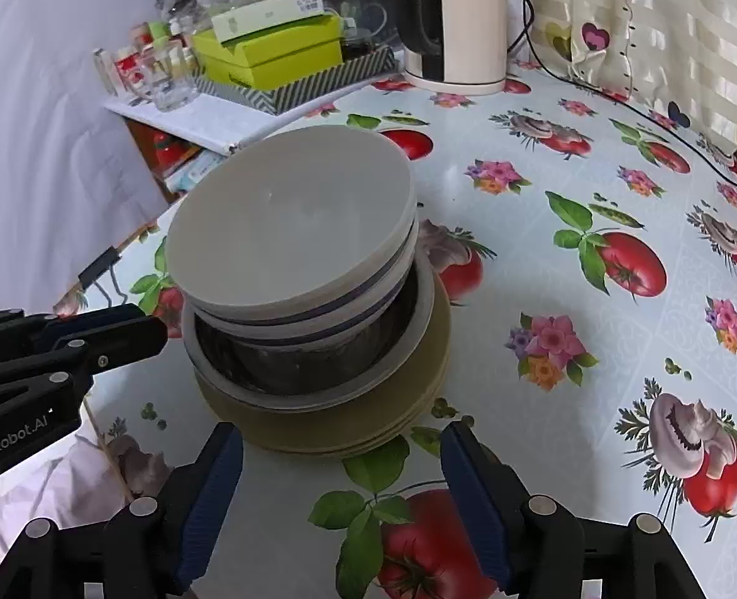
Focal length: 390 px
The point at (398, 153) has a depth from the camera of 6.0 in.
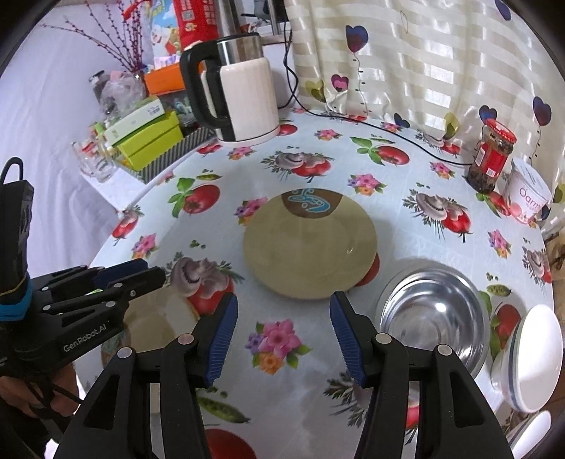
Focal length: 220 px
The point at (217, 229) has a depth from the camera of 11.1 in.
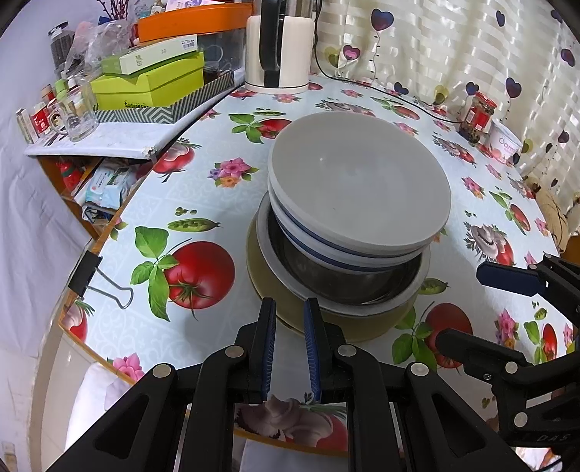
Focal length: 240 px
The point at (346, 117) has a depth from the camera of 5.8 in.
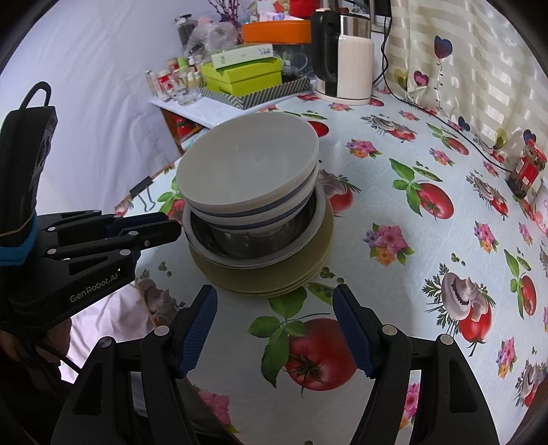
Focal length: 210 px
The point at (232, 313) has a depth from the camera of 7.4 in.
